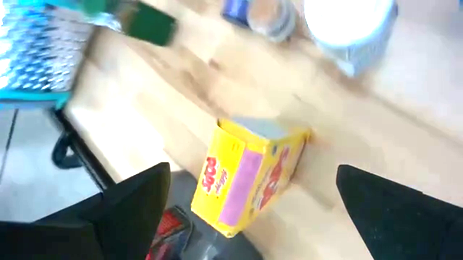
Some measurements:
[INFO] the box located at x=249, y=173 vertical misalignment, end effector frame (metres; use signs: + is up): -0.02
